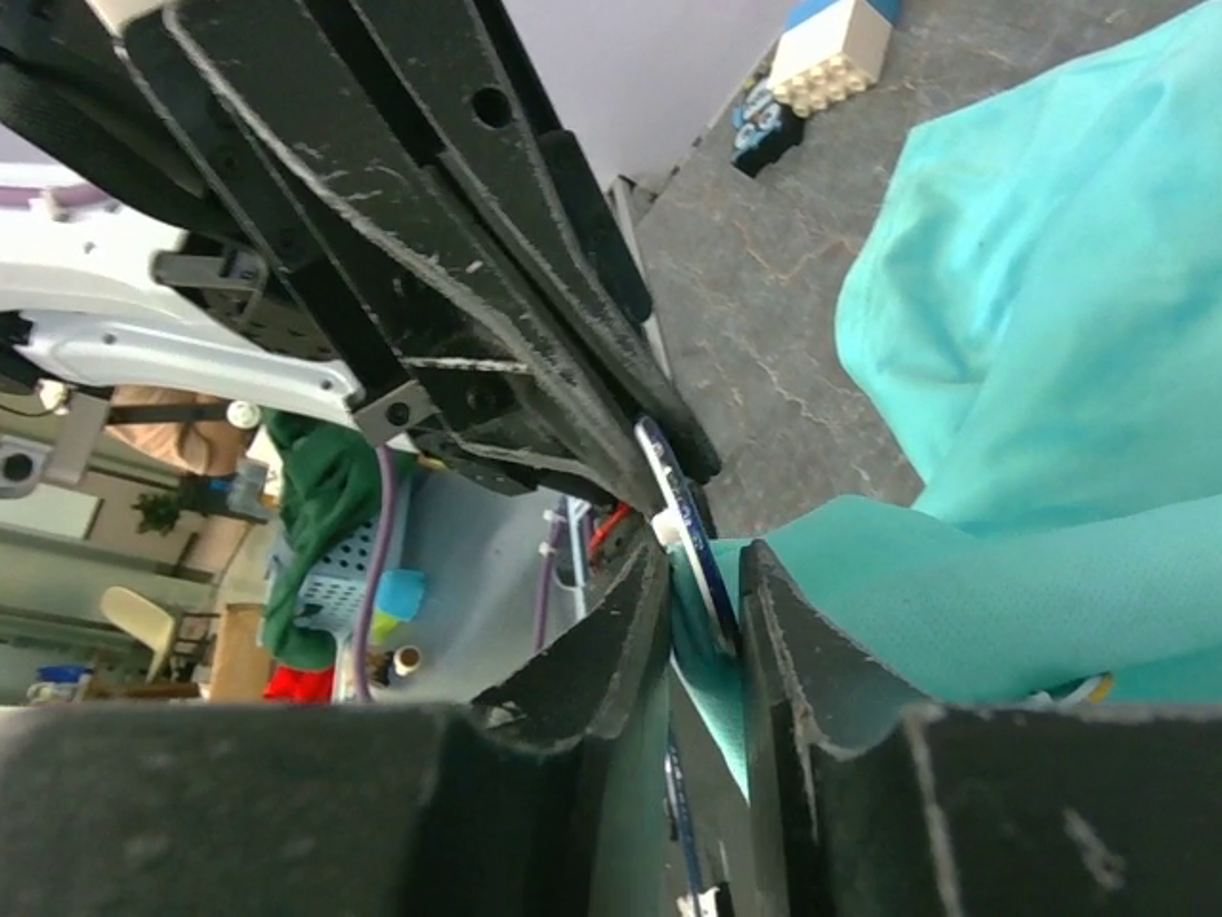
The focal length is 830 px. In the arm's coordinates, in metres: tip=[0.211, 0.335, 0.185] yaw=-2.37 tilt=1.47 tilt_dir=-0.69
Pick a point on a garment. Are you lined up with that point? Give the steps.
Garment: at (1180, 314)
Spot straight below the gripper: (870, 613)
Error right in the picture ≈ 0.053 m
Error up in the picture ≈ 0.109 m
Picture right, in the arm's axes = (cos(yaw), sin(yaw)) = (cos(-2.37), sin(-2.37)) = (-0.717, -0.697)
Picture up, in the arm's axes = (-sin(yaw), cos(yaw)) = (0.697, -0.717)
Move = error right × picture right + error up × picture up = 0.053 × (-0.717, -0.697) + 0.109 × (0.697, -0.717) = (0.038, -0.115) m
Target = tip + move = (0.211, 0.335) + (0.038, -0.115) = (0.249, 0.220) m
Length of the move = √(0.038² + (-0.115)²) = 0.121 m
Lined up (within 0.02 m)? 0.121 ≥ 0.02, so no
